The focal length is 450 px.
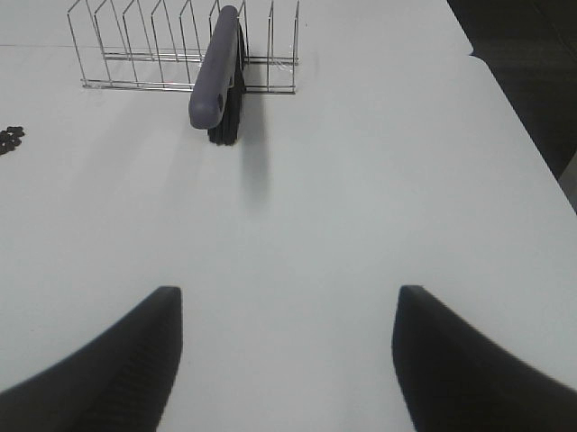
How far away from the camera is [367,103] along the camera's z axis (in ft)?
2.029

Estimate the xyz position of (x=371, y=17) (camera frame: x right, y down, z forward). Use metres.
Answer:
(0.146, -0.323, 0.799)

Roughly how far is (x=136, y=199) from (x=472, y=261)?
13.78 inches

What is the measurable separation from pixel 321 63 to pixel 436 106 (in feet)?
0.616

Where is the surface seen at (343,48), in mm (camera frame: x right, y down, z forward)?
(89, -245, 725)

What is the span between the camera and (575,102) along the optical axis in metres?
2.217

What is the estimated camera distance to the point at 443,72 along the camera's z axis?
0.678m

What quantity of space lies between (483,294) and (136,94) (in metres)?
0.497

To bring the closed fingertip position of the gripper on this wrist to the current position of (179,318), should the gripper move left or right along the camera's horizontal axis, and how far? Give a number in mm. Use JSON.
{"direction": "left", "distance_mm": 28}

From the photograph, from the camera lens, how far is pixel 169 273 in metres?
0.422

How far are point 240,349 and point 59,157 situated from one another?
1.067 ft

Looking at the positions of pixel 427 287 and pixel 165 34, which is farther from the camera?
pixel 165 34

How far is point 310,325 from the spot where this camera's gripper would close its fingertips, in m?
0.279

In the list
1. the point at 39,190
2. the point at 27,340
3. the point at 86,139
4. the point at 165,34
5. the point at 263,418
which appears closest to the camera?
the point at 263,418

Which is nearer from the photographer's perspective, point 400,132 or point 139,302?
point 139,302

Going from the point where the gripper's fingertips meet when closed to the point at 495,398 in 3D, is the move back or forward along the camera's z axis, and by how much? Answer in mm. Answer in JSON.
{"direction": "back", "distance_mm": 50}

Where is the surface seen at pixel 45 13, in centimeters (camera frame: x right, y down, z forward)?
(-41.4, -31.9, 77.7)

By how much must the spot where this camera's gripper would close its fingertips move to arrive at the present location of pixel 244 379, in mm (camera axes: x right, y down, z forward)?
(-35, 109, 235)

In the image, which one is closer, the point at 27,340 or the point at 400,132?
the point at 27,340

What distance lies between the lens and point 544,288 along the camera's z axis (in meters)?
0.419

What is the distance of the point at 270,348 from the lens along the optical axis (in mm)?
373

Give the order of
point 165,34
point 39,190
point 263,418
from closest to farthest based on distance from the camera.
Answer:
point 263,418 < point 39,190 < point 165,34

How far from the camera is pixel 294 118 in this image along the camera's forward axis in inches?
23.41

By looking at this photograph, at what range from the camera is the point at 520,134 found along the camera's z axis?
578 millimetres

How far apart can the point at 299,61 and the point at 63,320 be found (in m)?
0.487

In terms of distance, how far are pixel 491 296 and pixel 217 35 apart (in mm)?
397

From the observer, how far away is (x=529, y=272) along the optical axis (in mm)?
432
